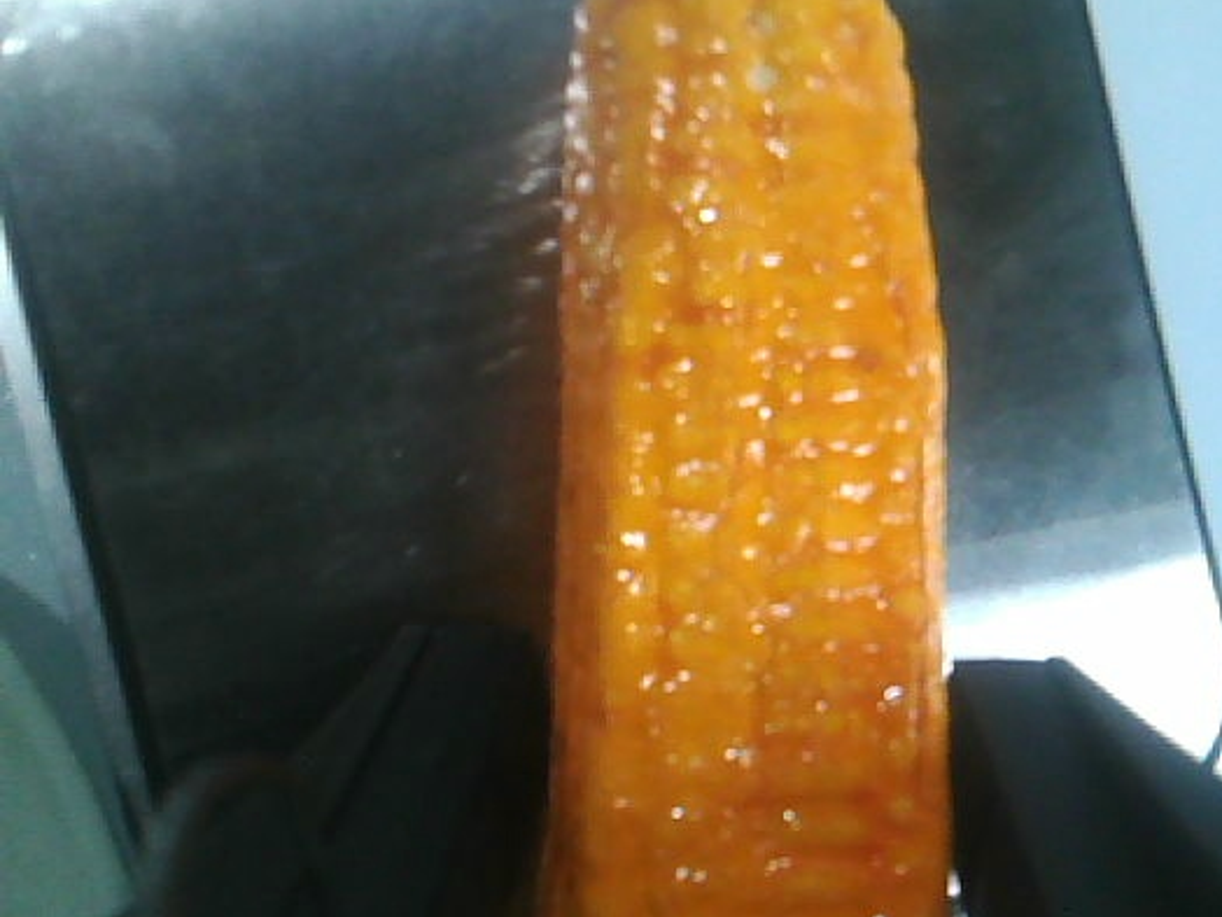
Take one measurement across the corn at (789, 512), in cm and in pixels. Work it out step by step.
Actual size ~ 3.4 cm
Endpoints: (560, 505), (940, 518)
Size in the image = sqrt((940 - 560)**2 + (518 - 505)**2) = 380 px
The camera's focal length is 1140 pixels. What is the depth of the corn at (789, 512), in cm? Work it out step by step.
Depth = focal length * actual size / size in the image = 1140 * 3.4 / 380 = 10.2 cm
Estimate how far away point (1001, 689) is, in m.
0.10
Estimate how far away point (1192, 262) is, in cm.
18.9
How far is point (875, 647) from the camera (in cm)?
9.7
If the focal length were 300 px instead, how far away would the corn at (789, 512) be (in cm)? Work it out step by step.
Depth = focal length * actual size / size in the image = 300 * 3.4 / 380 = 2.7 cm
